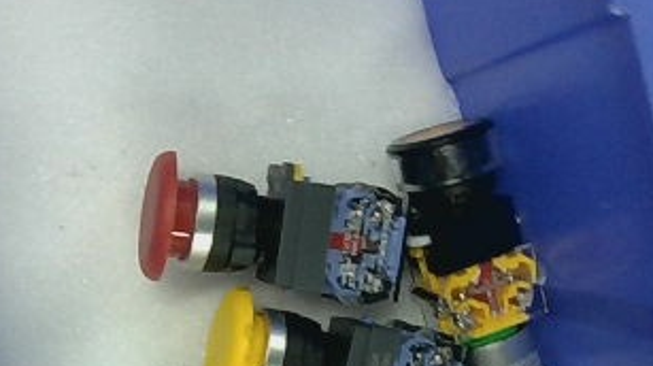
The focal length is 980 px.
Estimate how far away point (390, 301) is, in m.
0.32
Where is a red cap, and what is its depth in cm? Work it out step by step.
Location: (166, 198)
Edges: (163, 274), (174, 153)
Size in pixels = √((174 - 163)² + (274 - 153)²) = 121 px
Physical size ≈ 3.5 cm
Distance = focal length · physical size / size in pixels = 980 · 3.5 / 121 = 28.3 cm
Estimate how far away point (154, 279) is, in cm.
29.3
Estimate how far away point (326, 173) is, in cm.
32.3
